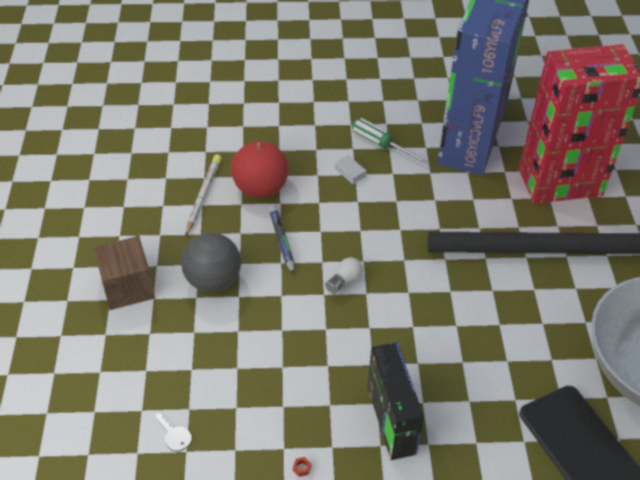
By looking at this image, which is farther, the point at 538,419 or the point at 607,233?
the point at 607,233

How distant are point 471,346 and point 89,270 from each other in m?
0.440

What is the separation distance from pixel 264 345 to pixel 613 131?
1.540 ft

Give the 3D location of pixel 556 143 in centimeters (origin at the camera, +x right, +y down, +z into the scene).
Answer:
(27.3, -11.1, 104.6)

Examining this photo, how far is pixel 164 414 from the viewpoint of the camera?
919 mm

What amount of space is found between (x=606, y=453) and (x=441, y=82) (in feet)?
1.936

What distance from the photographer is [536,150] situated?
3.575 ft

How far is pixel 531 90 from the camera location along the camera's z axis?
1.267 meters

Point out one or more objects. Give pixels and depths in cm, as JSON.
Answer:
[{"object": "ball", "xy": [211, 262], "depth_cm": 97.6}, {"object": "marker", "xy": [281, 237], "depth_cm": 106.5}]

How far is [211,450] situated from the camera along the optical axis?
893mm

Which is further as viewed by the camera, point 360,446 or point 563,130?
point 563,130

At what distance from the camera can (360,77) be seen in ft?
4.204

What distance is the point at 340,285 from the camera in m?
1.011

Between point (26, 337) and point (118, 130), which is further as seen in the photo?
point (118, 130)

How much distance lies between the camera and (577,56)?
1015 mm

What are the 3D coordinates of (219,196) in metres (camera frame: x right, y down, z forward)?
(-0.124, -0.054, 1.124)

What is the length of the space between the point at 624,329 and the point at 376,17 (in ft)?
2.092

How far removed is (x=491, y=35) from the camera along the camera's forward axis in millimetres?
1007
